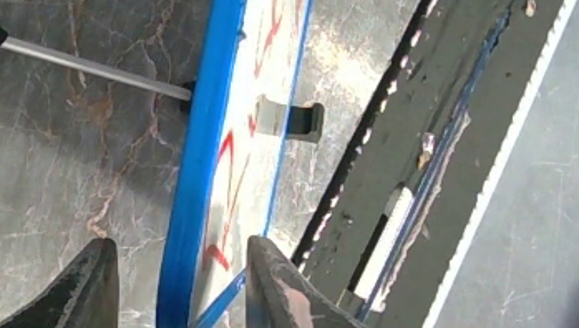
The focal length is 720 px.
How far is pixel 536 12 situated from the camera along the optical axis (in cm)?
50.3

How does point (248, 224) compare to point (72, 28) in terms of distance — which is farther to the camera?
point (72, 28)

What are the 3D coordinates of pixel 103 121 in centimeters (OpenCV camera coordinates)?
(-7.6, -1.7, 28.6)

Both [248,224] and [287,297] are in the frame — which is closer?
[287,297]

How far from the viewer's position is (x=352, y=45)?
38.5cm

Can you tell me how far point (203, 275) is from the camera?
131 mm

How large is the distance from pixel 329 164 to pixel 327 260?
5.2 cm

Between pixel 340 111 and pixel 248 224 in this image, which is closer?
pixel 248 224

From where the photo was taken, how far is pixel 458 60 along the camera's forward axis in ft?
1.49

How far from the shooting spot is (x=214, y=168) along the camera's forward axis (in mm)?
124

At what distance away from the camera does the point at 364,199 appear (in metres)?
0.41

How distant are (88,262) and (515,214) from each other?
43.5 centimetres

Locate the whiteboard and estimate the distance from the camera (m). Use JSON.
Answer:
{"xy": [229, 47], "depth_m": 0.123}

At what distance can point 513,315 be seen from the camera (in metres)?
0.53

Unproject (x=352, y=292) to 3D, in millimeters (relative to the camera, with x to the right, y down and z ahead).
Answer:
(33, 72, 408)

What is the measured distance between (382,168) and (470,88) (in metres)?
0.09

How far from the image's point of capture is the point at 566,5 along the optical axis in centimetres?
53.2

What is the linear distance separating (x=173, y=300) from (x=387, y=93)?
0.995ft
